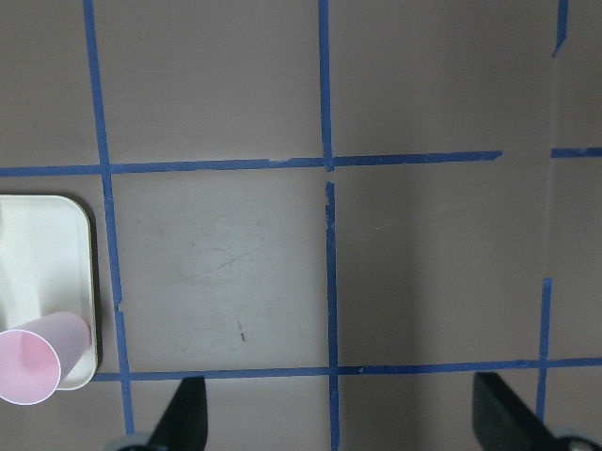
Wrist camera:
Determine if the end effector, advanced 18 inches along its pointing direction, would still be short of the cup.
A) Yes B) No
B
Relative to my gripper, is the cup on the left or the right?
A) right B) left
B
